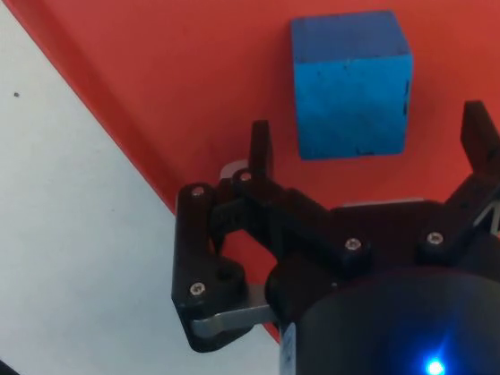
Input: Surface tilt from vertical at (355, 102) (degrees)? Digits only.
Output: 90
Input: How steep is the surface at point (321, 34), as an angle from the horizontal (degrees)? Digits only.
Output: 87
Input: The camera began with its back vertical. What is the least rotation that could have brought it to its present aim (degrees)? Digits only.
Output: 51
